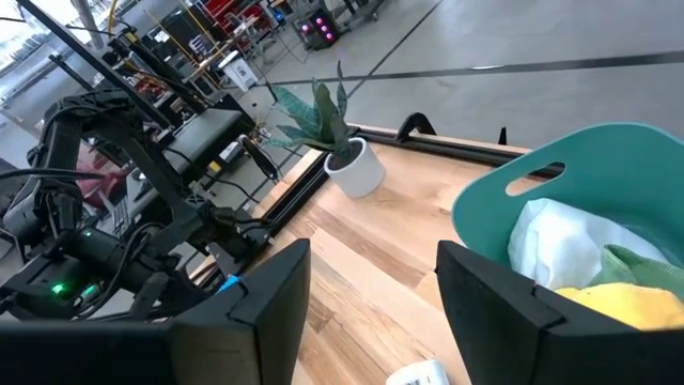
On the horizontal axis of the image, the gripper is positioned relative to the green cloth located at (627,267) on the left.
To be in the horizontal centre of the wrist-camera image, the white cloth located at (561,235) would need to be nudged to the left.
Gripper direction (vertical, image) to get away from the green cloth located at (627,267): up.
